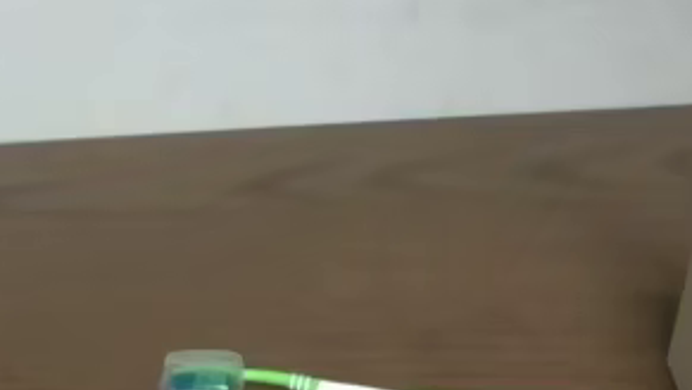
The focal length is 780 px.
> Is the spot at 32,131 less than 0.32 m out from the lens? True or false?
false
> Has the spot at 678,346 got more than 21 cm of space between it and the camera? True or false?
true
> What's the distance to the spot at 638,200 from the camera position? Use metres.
0.491 m
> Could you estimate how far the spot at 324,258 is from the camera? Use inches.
17.6 in
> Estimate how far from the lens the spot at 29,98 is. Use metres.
0.588 m
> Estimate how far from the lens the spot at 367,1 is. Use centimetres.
57.1 cm
